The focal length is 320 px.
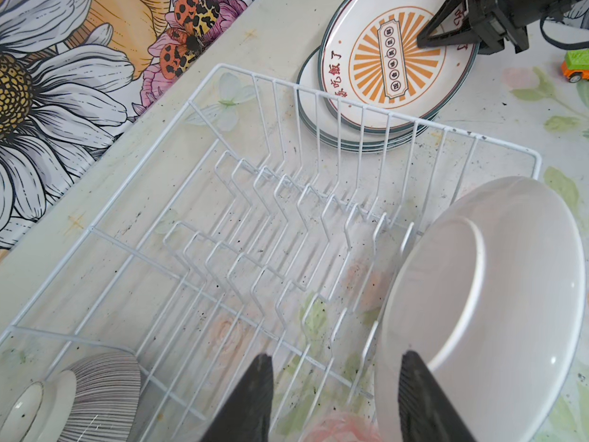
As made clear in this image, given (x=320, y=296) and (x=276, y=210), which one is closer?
(x=320, y=296)

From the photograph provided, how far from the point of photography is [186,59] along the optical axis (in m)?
0.57

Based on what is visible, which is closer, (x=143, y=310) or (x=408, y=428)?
(x=408, y=428)

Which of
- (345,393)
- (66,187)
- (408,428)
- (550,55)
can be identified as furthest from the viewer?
(66,187)

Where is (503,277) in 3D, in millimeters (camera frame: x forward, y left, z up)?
(159, -111, -28)

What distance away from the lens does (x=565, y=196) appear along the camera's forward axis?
0.31 metres

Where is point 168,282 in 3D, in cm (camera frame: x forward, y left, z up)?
(39.8, 14.1, -6.4)

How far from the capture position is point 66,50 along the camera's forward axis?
17.22 inches

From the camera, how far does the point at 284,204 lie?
0.40 meters

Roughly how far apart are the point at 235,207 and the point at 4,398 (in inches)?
11.68

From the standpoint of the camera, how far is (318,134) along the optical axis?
15.24 inches

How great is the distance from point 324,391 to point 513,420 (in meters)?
0.20

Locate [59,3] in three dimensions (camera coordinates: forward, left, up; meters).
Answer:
(0.408, 0.281, 0.248)

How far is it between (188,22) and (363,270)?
0.48m

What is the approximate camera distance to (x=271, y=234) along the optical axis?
388 millimetres

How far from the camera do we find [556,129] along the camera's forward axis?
33.9 cm

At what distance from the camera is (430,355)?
0.18m

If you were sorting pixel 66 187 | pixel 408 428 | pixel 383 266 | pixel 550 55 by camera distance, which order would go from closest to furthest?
pixel 408 428 → pixel 383 266 → pixel 550 55 → pixel 66 187

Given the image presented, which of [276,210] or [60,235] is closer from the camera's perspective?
[276,210]

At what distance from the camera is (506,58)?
39.4 cm

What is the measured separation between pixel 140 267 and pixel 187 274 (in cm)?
6.4

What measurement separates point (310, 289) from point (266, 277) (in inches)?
2.07

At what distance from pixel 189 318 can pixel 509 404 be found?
12.39 inches
